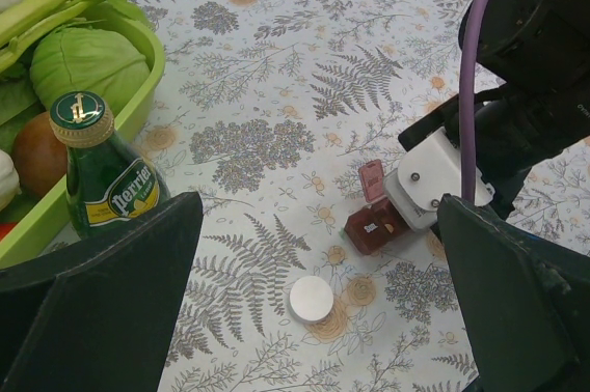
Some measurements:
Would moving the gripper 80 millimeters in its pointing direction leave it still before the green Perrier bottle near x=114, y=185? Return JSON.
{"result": false}

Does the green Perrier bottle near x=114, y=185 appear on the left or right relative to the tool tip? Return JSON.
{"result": "left"}

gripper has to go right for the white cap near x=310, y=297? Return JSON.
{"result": false}

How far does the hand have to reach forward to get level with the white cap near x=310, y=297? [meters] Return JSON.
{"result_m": 0.048}

